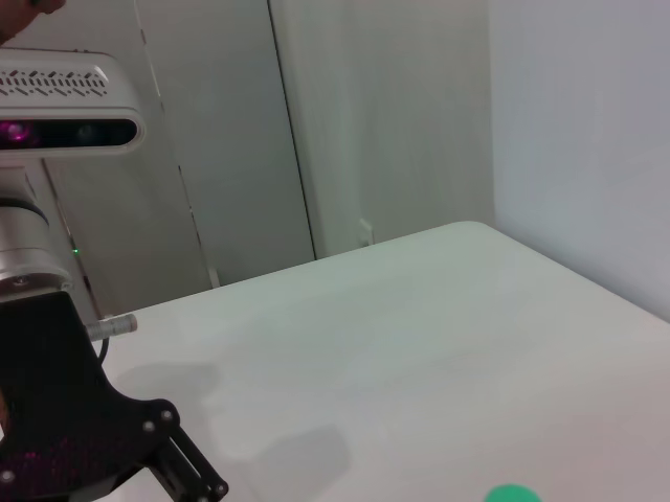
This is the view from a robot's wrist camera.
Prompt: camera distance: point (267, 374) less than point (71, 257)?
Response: Yes

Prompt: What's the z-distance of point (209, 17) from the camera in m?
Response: 1.931 metres

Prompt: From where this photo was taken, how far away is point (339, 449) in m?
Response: 0.454 metres

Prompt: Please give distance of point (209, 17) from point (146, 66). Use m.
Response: 0.244 metres

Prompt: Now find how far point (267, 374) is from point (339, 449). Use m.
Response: 0.118 metres

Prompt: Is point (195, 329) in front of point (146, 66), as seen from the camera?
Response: Yes

